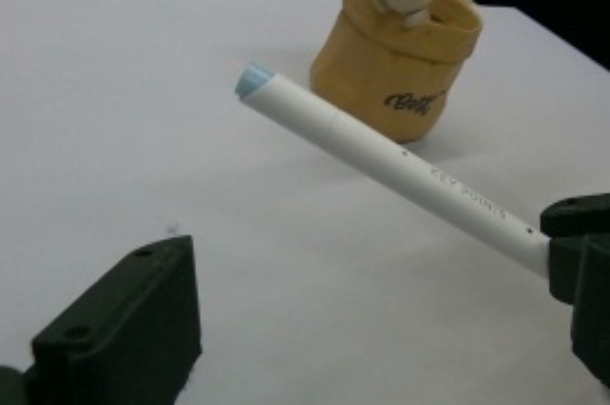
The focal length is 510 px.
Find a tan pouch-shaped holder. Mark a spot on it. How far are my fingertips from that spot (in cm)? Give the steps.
Where the fingertips would meet: at (389, 262), depth ≈ 11.4 cm
Tan pouch-shaped holder: at (385, 64), depth ≈ 26.6 cm
Ahead = object depth − fingertip depth = 26.6 − 11.4 = 15.2 cm
Right of the fingertips ≈ 1.1 cm
Down from the fingertips ≈ -9.4 cm
Straight-line distance = √(ahead² + right² + down²) = √(15.2² + 1.1² + (-9.4)²) = 17.9 cm
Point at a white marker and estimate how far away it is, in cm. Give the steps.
Pixel: (268, 94)
Edges: (243, 77), (546, 254)
Size in the image = √((546 − 243)² + (254 − 77)²) = 351 px
Real size ≈ 10.6 cm
Distance from the camera = focal length × real size ÷ size in the image = 510 × 10.6 ÷ 351 = 15.4 cm
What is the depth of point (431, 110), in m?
0.300
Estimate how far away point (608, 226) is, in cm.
16.2
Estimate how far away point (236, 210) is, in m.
0.229
